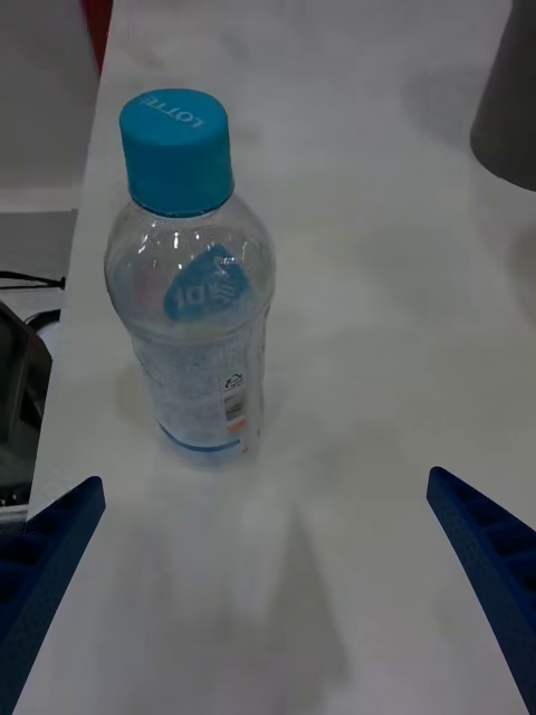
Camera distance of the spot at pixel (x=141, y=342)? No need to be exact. 17 centimeters
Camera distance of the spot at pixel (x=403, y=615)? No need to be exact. 24 centimeters
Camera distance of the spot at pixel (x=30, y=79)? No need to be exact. 104 centimeters
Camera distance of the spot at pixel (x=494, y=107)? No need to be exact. 44 centimeters
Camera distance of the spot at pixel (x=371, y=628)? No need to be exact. 23 centimeters
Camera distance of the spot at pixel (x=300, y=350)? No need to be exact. 33 centimeters
